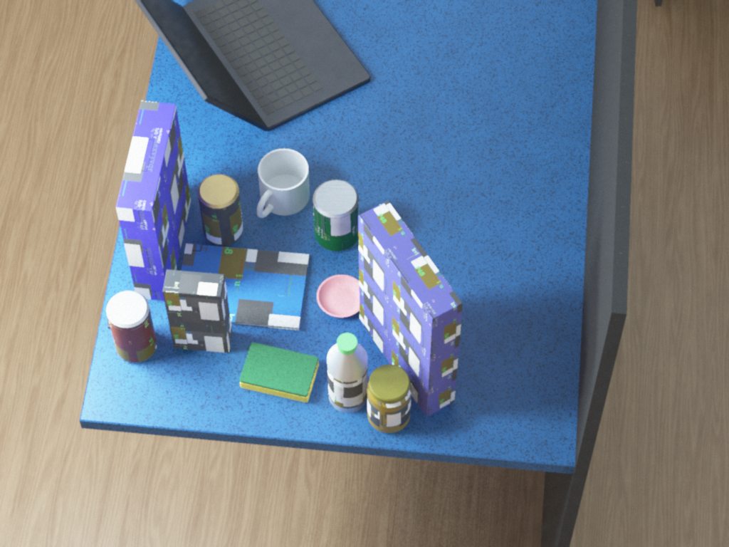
Which is nearest the camera out of the spot at <44, 7> and the sponge at <279, 372>? -> The sponge at <279, 372> is closest.
Which is nearest the camera out of the jar at <389, 398> and the spot at <443, 508>? -> The jar at <389, 398> is closest.
Give me the range from the camera to the can at <132, 326>. (in feet) -> Close to 9.0 ft.
